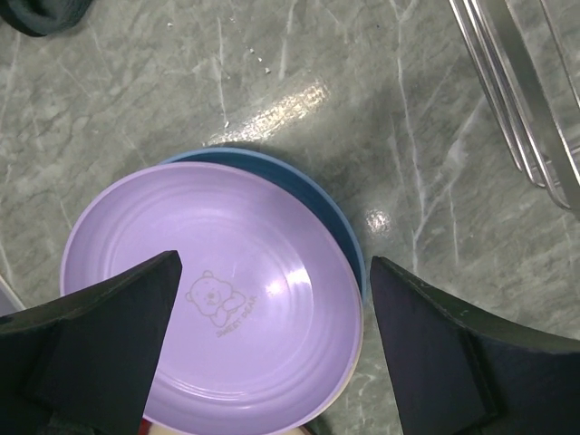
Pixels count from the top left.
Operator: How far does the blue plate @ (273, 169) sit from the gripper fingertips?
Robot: 9.8 centimeters
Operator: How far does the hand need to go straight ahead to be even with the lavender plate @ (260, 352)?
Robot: 0.7 centimeters
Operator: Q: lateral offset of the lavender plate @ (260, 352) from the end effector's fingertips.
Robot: left by 1.5 centimeters
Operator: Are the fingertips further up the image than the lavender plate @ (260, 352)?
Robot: yes
